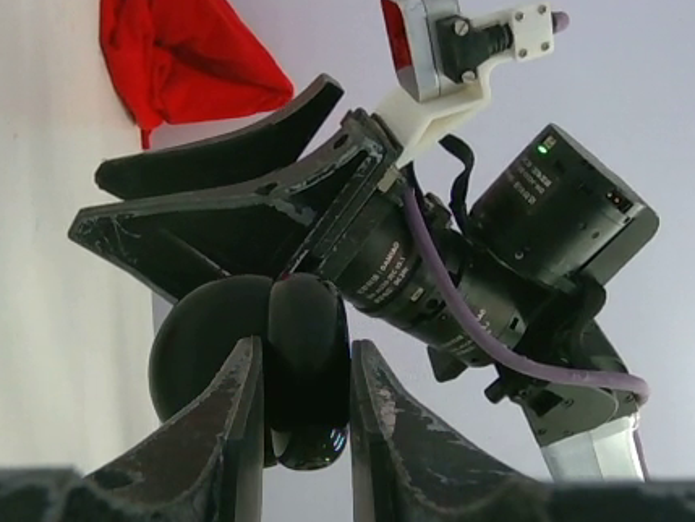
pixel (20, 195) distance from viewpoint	14.0 in
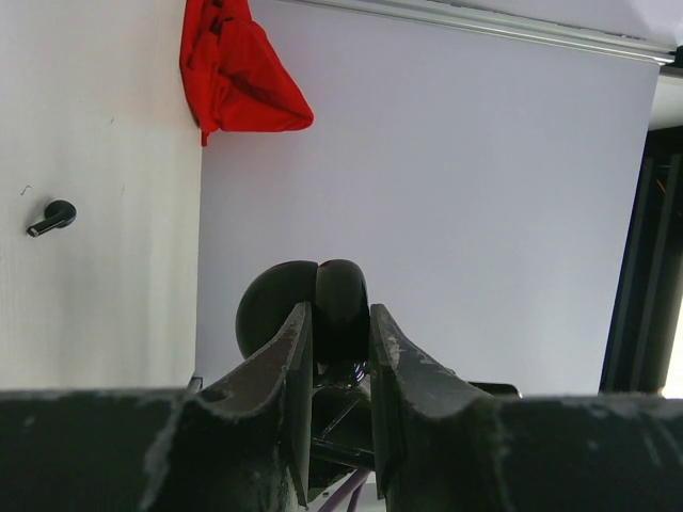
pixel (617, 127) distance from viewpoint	34.9 in
